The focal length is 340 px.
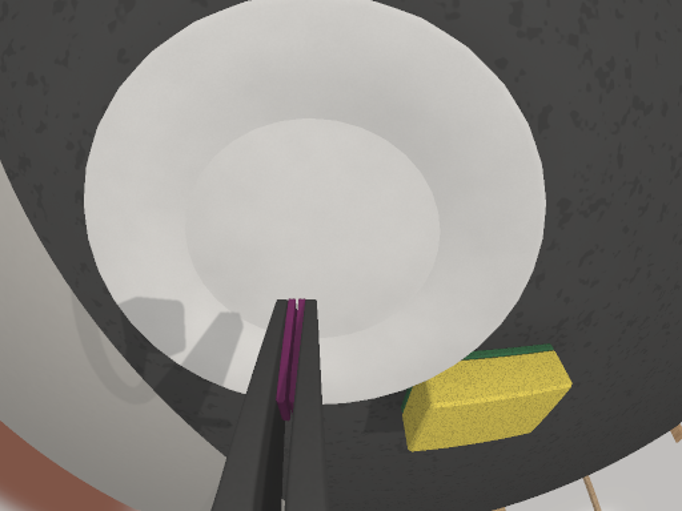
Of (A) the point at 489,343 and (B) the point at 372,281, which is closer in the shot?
(B) the point at 372,281

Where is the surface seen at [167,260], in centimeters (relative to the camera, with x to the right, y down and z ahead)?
(-8.0, 0.2, 14.2)

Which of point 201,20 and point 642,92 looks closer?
point 201,20

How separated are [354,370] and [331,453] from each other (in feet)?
0.517

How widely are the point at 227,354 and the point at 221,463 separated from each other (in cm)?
234.9

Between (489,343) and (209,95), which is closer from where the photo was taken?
(209,95)

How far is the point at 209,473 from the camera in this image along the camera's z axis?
2060 millimetres

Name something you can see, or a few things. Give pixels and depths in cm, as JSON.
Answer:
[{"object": "sponge", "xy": [485, 398], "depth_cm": 16.8}, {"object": "plate", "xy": [316, 193], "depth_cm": 13.2}]

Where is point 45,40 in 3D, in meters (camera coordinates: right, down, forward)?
(-0.129, -0.094, 0.084)

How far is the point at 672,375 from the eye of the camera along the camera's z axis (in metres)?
0.289

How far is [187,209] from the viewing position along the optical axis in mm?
133

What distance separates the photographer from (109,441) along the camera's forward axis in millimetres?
1859

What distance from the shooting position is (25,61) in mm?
87

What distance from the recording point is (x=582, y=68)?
103 mm

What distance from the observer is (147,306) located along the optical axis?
148 millimetres

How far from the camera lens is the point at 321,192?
131mm

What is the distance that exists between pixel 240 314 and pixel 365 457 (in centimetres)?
22.2

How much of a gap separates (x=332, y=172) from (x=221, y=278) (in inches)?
2.92
